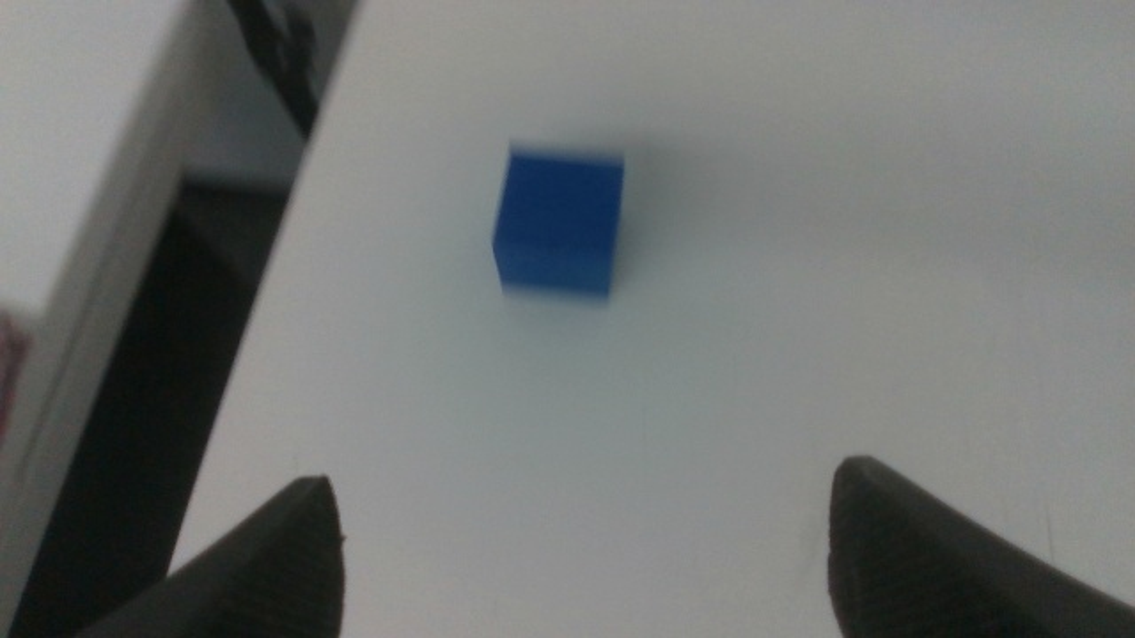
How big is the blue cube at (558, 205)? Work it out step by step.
Real size ≈ 5.8 cm
Opposite edges: (550, 288), (563, 156)
Apparent size = √((563 − 550)² + (288 − 156)²) = 133 px
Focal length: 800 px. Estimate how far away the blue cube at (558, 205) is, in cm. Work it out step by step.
Depth = focal length × real size / apparent size = 800 × 5.8 / 133 = 34.9 cm
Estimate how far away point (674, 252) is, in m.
0.375
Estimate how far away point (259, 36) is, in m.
0.450
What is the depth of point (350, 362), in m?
0.359
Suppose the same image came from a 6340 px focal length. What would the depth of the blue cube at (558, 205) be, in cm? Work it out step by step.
Depth = focal length × real size / apparent size = 6340 × 5.8 / 133 = 276.5 cm
